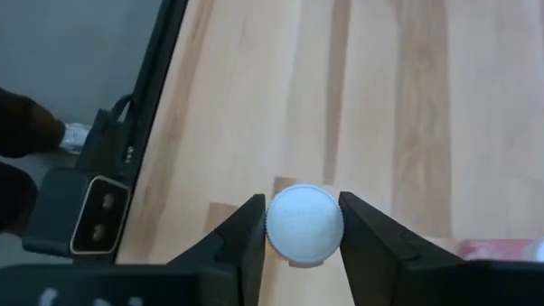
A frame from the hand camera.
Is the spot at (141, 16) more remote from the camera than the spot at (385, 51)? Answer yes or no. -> Yes.
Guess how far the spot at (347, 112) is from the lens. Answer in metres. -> 0.232
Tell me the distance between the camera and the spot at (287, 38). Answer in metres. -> 0.248
